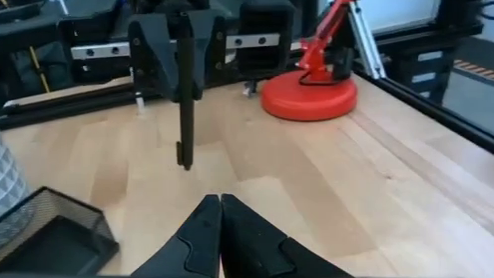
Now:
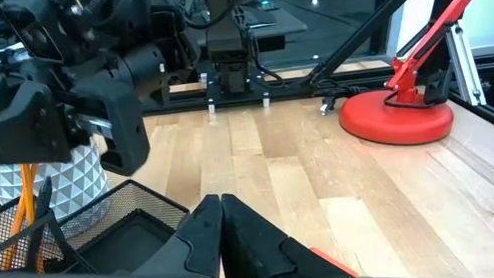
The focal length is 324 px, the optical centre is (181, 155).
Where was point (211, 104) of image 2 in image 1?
[138, 97]
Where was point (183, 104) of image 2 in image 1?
[111, 100]
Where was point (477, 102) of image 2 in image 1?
[378, 75]
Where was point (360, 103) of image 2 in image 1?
[278, 84]
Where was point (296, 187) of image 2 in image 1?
[219, 172]
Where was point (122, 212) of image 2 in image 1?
[43, 221]
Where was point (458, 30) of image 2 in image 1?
[358, 10]
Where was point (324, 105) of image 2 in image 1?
[247, 89]
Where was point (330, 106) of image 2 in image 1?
[253, 89]
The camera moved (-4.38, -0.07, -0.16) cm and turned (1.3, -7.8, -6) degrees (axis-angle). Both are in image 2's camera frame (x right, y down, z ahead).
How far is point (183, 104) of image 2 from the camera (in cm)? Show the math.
Same point in image 1: (111, 100)
Lens distortion: small
Without the rotation = (111, 100) rotated by (-1.3, 7.8, 6) degrees = (162, 104)
Shift in x = 162 − 183 = -21 px
Pixels from centre = 162 − 181 = -19 px
Depth = (focal length × move right − pixels from centre × move ahead) ÷ shift = (324 × (-4.38) − (-19) × (-0.16)) ÷ (-21) = (-1419.12 − 3.04) ÷ (-21) = -1422.16 ÷ (-21) = 67.7 cm
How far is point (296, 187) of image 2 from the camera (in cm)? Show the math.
Same point in image 1: (219, 172)
Lens distortion: small
Without the rotation = (219, 172) rotated by (-1.3, 7.8, 6) degrees = (262, 186)
Shift in x = 262 − 296 = -34 px
Pixels from centre = 262 − 181 = 81 px
Depth = (focal length × move right − pixels from centre × move ahead) ÷ shift = (324 × (-4.38) − 81 × (-0.16)) ÷ (-34) = (-1419.12 − (-12.96)) ÷ (-34) = -1406.16 ÷ (-34) = 41.4 cm
